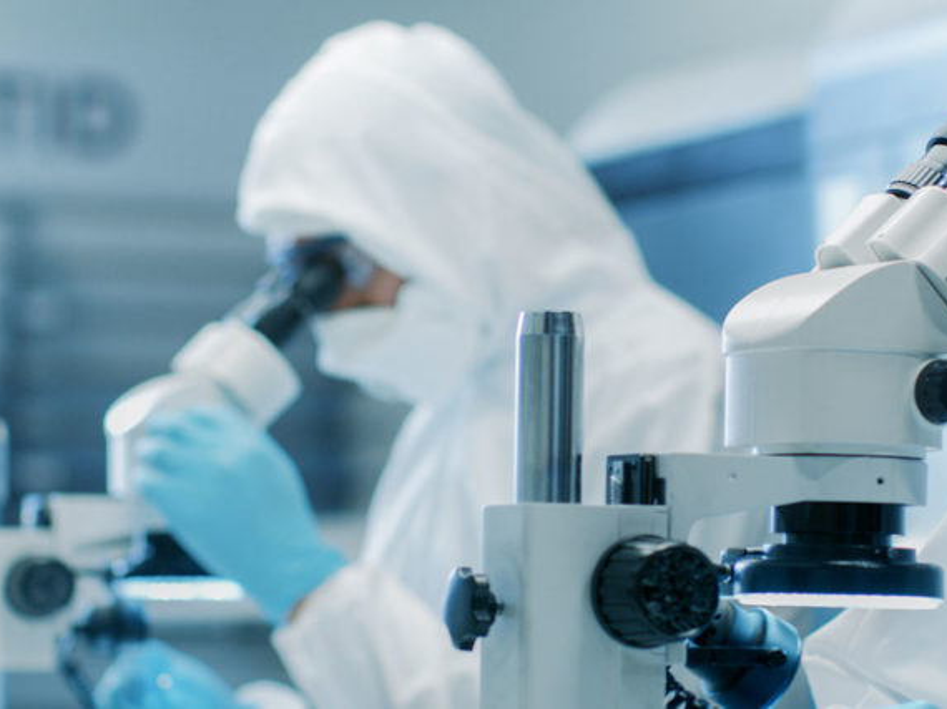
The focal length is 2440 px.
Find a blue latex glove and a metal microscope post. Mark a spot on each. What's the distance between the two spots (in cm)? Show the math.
Blue latex glove: pixel (235, 503), depth ~ 184.7 cm
Metal microscope post: pixel (549, 409), depth ~ 109.5 cm
Difference in the image plane ~ 29.4 cm
Depth difference = 184.7 - 109.5 = 75.2 cm
Distance = sqrt(difference in the image plane**2 + depth difference**2) = sqrt(29.4**2 + 75.2**2) = 80.7 cm
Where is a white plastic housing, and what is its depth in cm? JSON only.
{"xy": [836, 362], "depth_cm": 104.2}
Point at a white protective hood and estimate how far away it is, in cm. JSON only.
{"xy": [434, 178], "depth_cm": 196.9}
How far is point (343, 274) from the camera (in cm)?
198.5
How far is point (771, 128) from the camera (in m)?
2.474
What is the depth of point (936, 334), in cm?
105.4
